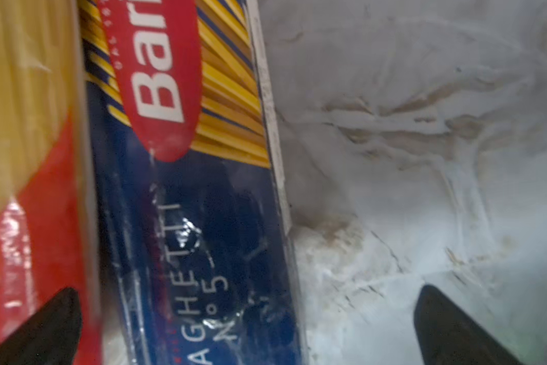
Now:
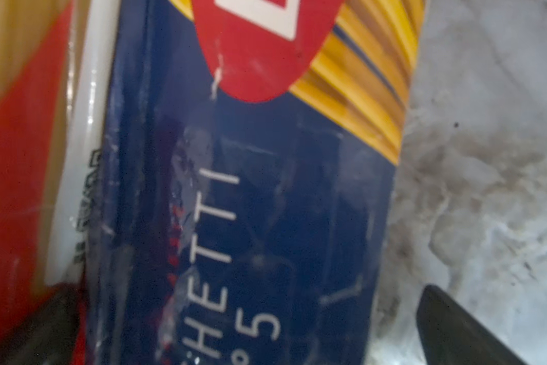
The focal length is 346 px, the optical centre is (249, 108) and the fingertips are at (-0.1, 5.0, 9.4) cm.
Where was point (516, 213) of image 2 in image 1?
[336, 262]
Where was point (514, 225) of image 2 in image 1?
[335, 271]
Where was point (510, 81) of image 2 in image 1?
[322, 176]
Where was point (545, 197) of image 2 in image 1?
[353, 250]
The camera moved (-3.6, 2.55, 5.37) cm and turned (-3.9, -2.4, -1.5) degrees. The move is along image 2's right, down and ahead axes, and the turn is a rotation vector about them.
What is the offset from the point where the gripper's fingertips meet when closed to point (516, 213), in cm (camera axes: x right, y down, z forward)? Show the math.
Same point in image 1: (336, 262)
Lens distortion: small
With the camera's turn undone = (336, 262) rotated by (3.9, 2.4, 1.5) degrees = (345, 238)
Disparity in x = 345 - 516 = -171 px
Pixels from centre = 345 - 249 = 96 px
Depth = (focal length × move right - pixels from centre × move ahead) / disparity = (346 × (-3.6) - 96 × 5.37) / (-171) = (-1245.6 - 515.52) / (-171) = -1761.12 / (-171) = 10.3 cm
Right of the camera ≈ 8.0 cm
Down from the camera ≈ 3.0 cm
Offset = (right, down, depth) - fingertips = (8.0, 3.0, 10.3) - (-0.1, 5.0, 9.4) = (8.1, -2.0, 0.9) cm
Between the fingers? no
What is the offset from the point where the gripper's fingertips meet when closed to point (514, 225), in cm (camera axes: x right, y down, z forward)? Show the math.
Same point in image 1: (335, 271)
Lens distortion: small
With the camera's turn undone = (335, 271) rotated by (3.9, 2.4, 1.5) degrees = (344, 247)
Disparity in x = 344 - 514 = -170 px
Pixels from centre = 344 - 249 = 95 px
Depth = (focal length × move right - pixels from centre × move ahead) / disparity = (346 × (-3.6) - 95 × 5.37) / (-170) = (-1245.6 - 510.15) / (-170) = -1755.75 / (-170) = 10.3 cm
Right of the camera ≈ 7.9 cm
Down from the camera ≈ 3.3 cm
Offset = (right, down, depth) - fingertips = (7.9, 3.3, 10.3) - (-0.1, 5.0, 9.4) = (8.0, -1.7, 0.9) cm
Between the fingers? no
